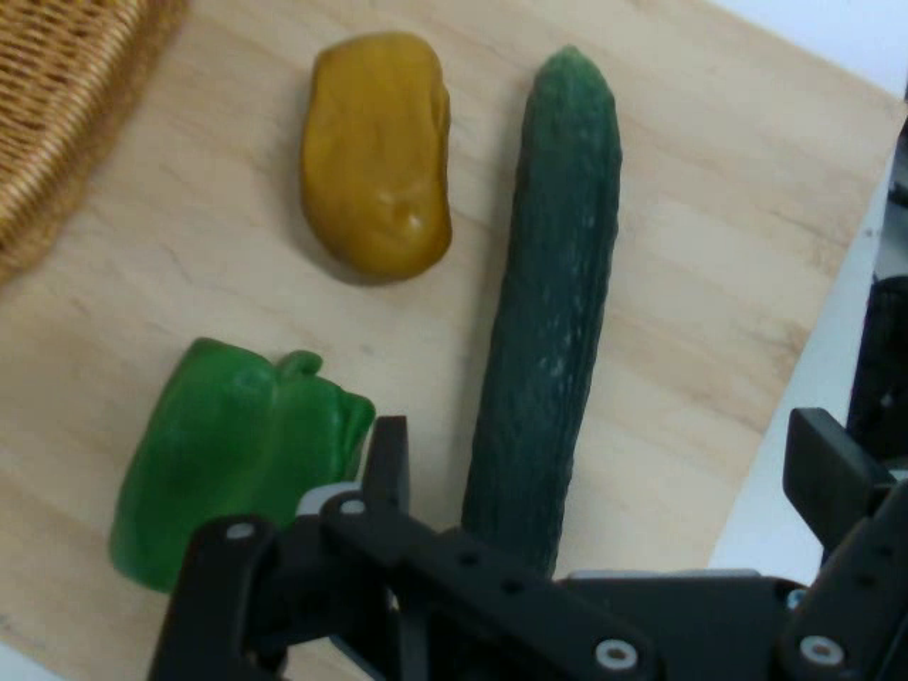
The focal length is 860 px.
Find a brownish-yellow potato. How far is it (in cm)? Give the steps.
Location: (376, 158)
Endpoints: (372, 35), (378, 281)
Apparent span = √((378 − 372)² + (281 − 35)²) = 246 px
Real span ≈ 8.8 cm
Distance = focal length × real span ÷ apparent span = 860 × 8.8 ÷ 246 = 30.8 cm
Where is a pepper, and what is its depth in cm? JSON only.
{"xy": [229, 454], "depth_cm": 24.7}
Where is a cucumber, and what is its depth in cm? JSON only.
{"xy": [546, 327], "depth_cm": 29.1}
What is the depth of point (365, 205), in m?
0.288
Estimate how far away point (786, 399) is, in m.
0.336
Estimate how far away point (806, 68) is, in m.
0.371
